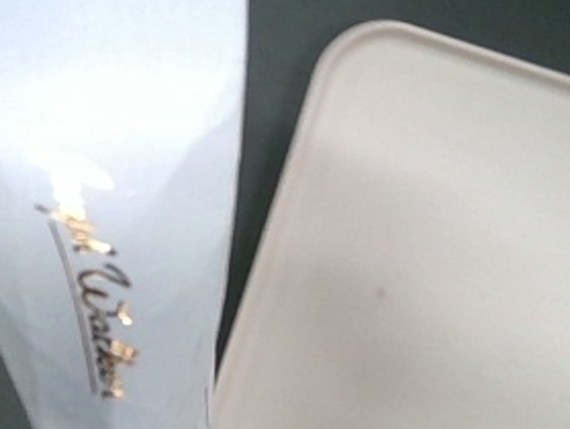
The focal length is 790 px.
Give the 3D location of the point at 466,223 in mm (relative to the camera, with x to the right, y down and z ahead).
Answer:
(90, 5, 412)

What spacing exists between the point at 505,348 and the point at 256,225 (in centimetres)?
14.6

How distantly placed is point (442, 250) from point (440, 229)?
0.035 feet

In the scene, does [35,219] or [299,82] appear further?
[299,82]

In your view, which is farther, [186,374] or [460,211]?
[460,211]

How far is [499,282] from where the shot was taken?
419 mm

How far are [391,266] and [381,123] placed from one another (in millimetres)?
72

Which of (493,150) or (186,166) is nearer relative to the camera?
(186,166)

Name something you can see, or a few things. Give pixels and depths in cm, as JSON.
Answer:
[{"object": "box", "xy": [82, 223], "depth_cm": 9.4}]

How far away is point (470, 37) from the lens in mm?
399

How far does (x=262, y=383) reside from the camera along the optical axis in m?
0.412

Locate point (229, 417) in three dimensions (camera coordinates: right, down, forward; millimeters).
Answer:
(-30, 107, 412)

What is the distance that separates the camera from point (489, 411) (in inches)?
16.91

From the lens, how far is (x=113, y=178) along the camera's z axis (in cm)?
9.3

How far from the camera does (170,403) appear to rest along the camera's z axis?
10.6 cm

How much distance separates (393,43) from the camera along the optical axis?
1.294 ft

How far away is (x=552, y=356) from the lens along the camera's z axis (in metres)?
0.429
